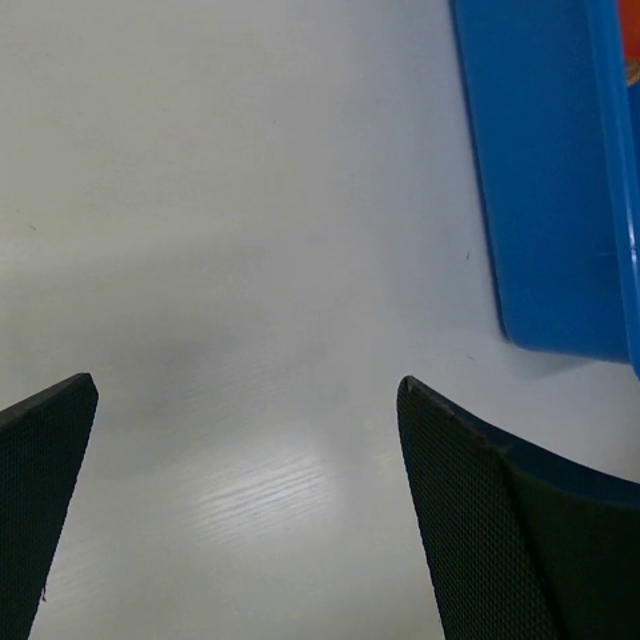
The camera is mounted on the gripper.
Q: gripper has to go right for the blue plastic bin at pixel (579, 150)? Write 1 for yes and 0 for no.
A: 1
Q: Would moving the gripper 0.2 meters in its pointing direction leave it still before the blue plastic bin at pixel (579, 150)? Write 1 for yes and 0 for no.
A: 1
